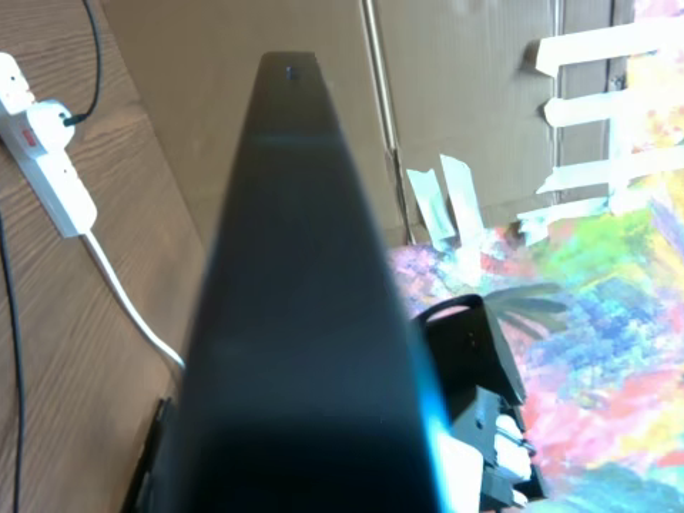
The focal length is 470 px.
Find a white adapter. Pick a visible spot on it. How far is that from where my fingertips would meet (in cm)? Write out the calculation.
Where the fingertips would meet: pixel (288, 421), depth ≈ 9.5 cm
White adapter: pixel (27, 121), depth ≈ 46.3 cm
Ahead = object depth - fingertip depth = 46.3 - 9.5 = 36.8 cm
Right of the fingertips ≈ -26.6 cm
Down from the fingertips ≈ -17.0 cm
Straight-line distance = √(ahead² + right² + down²) = √(36.8² + (-26.6)² + (-17.0)²) = 48.5 cm
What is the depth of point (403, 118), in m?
0.877
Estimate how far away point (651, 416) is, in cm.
130.7
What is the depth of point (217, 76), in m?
0.842
